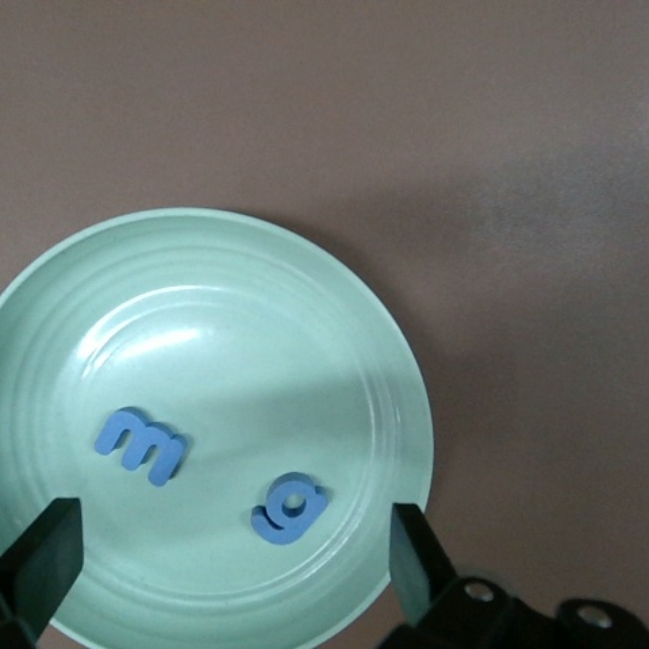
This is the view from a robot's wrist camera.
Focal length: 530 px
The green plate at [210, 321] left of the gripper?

yes

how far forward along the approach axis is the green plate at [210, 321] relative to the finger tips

7.3 cm

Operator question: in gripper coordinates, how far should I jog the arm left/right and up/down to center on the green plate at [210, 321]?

left by 1.6 cm and up by 6.0 cm

